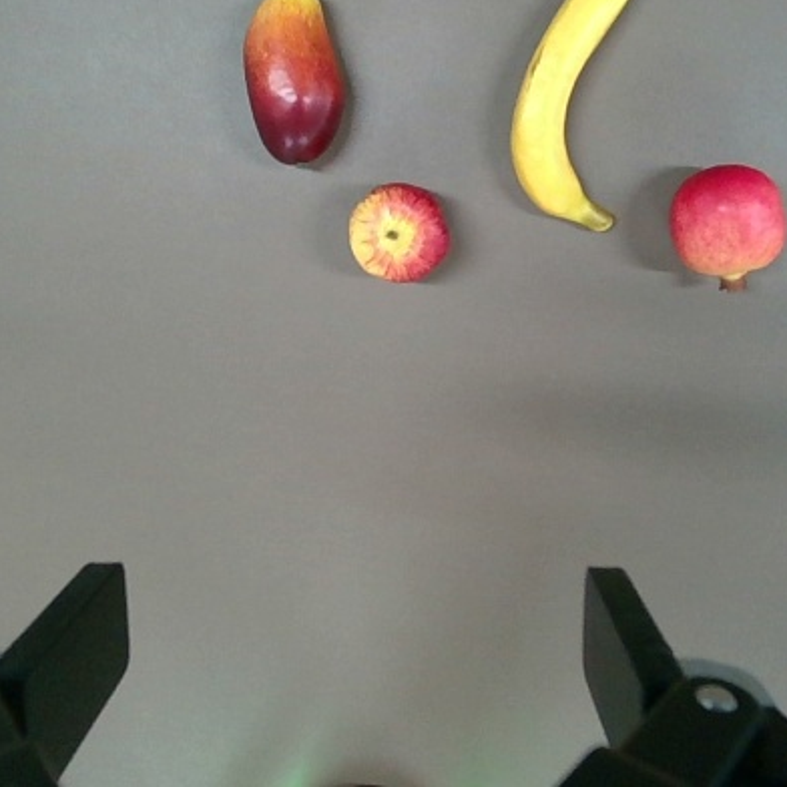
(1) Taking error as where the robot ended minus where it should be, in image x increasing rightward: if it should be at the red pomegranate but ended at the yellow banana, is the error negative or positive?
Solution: Negative.
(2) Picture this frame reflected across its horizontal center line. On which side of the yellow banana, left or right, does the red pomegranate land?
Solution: Right.
